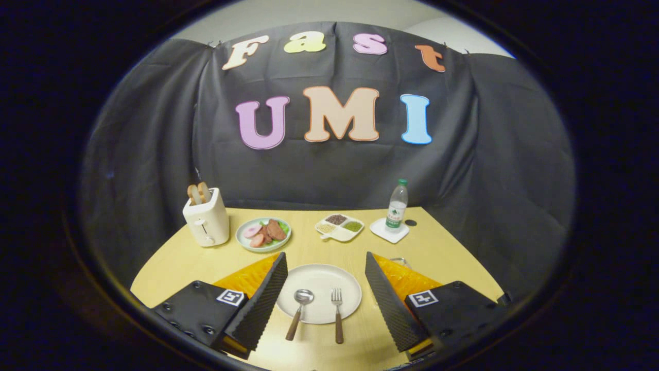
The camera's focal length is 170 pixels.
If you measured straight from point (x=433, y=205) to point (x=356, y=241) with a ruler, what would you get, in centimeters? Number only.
65.0

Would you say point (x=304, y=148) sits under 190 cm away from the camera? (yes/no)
Yes.

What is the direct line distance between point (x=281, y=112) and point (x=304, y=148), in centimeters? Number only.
25.0

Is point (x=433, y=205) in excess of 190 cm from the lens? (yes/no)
No.

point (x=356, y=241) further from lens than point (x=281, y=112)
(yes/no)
No.

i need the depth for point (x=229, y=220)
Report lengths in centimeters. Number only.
68.4

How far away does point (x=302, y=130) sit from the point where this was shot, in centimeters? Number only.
75.9

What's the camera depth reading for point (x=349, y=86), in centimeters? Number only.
66.7

